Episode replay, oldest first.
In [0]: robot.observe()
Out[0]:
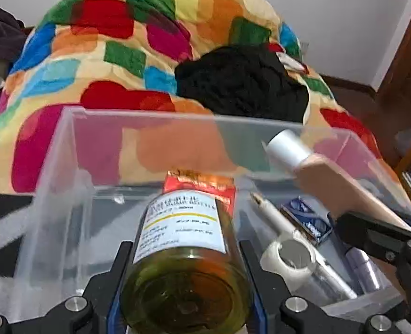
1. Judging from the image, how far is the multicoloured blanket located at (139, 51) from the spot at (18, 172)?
43.6 cm
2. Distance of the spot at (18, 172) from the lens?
30.7 cm
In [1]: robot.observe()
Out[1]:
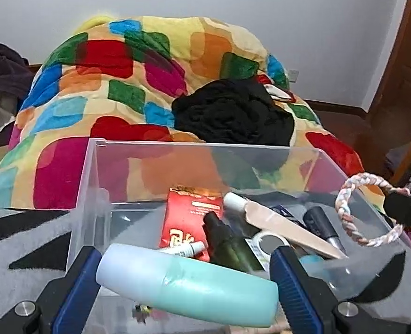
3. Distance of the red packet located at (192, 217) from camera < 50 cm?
Yes
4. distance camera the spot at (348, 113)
236.3 cm
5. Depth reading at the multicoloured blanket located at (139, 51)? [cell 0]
63.2 cm
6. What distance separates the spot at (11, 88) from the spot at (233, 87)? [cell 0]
50.4 cm
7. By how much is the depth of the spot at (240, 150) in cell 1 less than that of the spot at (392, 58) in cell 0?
163.1 cm
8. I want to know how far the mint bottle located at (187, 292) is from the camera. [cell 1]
9.6 cm
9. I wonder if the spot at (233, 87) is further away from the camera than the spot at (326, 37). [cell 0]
No
